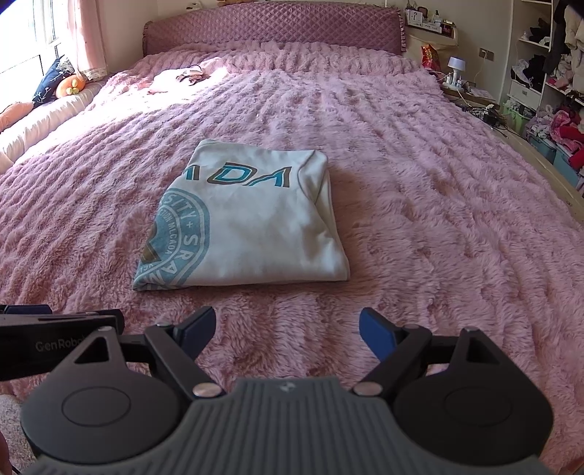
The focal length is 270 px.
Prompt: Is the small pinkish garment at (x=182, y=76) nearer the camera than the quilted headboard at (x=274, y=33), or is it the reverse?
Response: The small pinkish garment

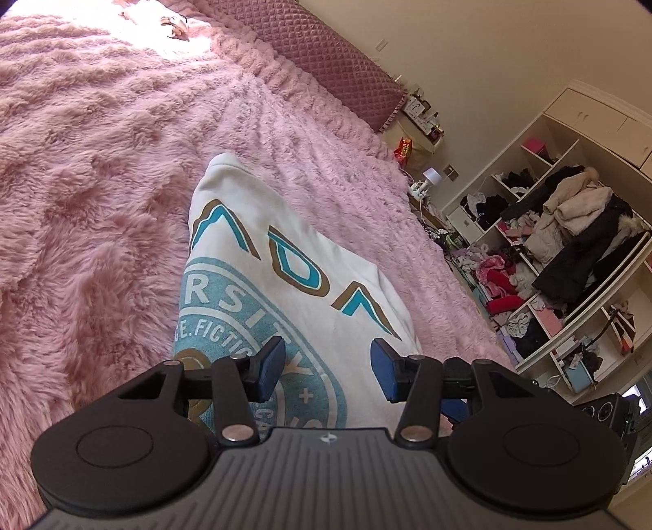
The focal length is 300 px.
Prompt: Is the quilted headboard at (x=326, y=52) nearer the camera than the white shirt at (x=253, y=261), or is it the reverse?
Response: The white shirt

